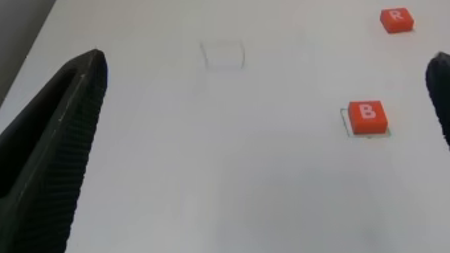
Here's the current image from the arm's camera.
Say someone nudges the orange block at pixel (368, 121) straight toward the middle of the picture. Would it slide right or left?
left
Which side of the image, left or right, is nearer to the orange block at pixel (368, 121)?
right
